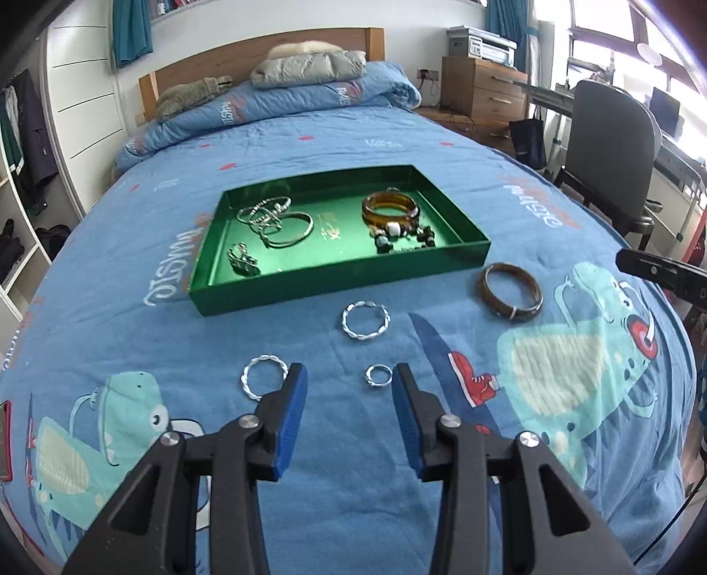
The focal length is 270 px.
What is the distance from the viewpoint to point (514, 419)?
166mm

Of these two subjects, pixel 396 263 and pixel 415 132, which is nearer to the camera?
pixel 396 263

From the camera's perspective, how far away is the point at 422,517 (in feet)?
0.42

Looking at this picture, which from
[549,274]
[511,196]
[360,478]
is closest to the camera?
[360,478]

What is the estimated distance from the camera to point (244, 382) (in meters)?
0.20

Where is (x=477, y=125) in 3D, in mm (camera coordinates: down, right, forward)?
(-1093, 807, 1332)

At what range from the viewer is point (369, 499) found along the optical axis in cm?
14.1

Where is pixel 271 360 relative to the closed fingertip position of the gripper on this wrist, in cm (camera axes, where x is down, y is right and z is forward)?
(1.6, -6.3, 7.8)

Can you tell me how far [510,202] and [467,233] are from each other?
185 mm

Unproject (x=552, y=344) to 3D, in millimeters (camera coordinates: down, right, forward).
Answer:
(44, 192, 202)

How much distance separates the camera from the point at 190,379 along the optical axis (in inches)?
7.77

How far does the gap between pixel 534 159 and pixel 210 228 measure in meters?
1.82

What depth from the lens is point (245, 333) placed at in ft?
0.74

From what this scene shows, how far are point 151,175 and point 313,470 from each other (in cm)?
95.4

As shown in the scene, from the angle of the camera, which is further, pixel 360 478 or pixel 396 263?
pixel 396 263

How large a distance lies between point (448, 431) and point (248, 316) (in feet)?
0.68

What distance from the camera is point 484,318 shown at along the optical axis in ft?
0.74

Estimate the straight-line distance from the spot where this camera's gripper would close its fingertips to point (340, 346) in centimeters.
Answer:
8.4

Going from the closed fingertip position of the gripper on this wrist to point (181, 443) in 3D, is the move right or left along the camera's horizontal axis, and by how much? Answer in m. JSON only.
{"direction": "left", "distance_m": 0.050}

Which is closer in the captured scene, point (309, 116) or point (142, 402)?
point (142, 402)

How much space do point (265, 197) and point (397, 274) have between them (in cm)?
25.1

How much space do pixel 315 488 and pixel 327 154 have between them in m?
0.60

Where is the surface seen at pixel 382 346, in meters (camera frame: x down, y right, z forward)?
(0.039, 0.025, 0.211)

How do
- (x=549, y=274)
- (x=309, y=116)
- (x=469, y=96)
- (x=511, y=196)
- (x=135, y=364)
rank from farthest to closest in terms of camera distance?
(x=469, y=96) > (x=309, y=116) > (x=511, y=196) > (x=549, y=274) > (x=135, y=364)

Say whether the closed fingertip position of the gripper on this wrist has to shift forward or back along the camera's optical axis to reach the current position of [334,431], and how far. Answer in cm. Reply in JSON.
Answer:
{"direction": "forward", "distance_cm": 4.2}

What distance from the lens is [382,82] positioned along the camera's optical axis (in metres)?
1.00

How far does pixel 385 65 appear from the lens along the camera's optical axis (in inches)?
43.52
